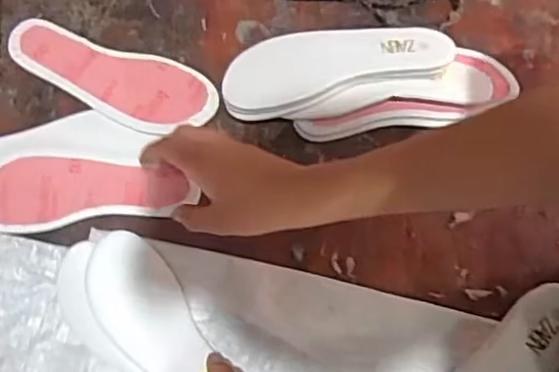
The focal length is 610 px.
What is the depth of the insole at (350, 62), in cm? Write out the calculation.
Edge pixels: (223, 76), (453, 60)
Actual size ≈ 22.5 cm
Size in pixels = √((453 - 223)² + (76 - 60)²) = 231 px
Depth = focal length × actual size / size in pixels = 610 × 22.5 / 231 = 59.4 cm
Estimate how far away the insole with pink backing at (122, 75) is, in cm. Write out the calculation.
Edge pixels: (7, 48), (216, 113)
Actual size ≈ 22.0 cm
Size in pixels = √((216 - 7)² + (113 - 48)²) = 219 px
Depth = focal length × actual size / size in pixels = 610 × 22.0 / 219 = 61.3 cm
